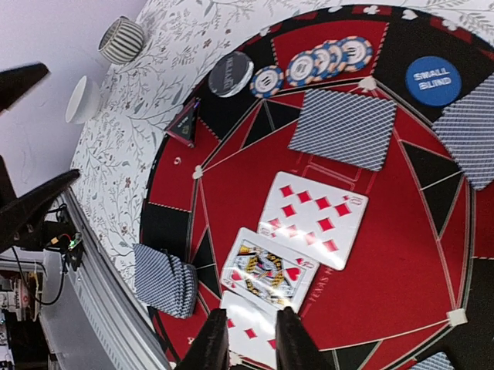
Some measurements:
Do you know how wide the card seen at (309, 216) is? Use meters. 0.059
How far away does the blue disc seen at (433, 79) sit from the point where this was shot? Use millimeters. 166
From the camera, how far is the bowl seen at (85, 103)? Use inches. 19.3
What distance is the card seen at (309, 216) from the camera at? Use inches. 8.3
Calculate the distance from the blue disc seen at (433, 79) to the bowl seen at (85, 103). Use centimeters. 61.4
